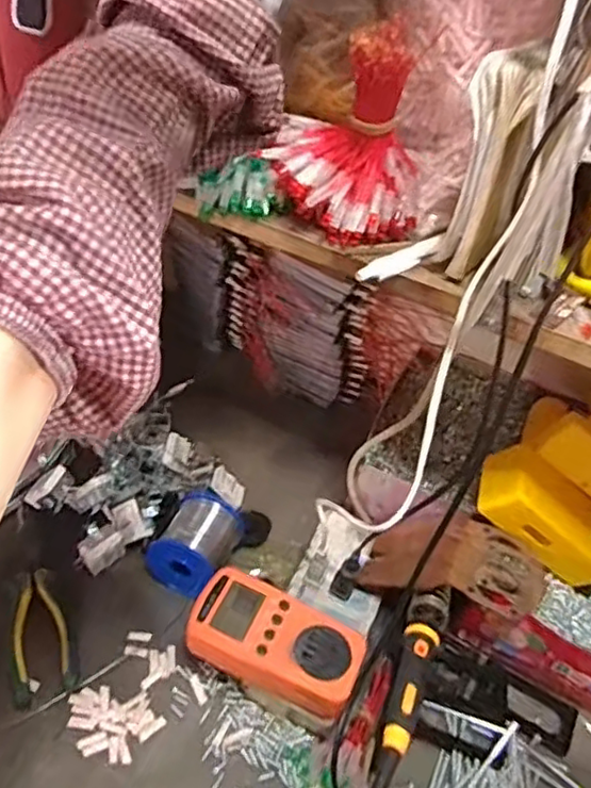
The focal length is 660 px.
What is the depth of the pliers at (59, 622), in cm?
53.0
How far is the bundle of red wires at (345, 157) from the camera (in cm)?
42.7
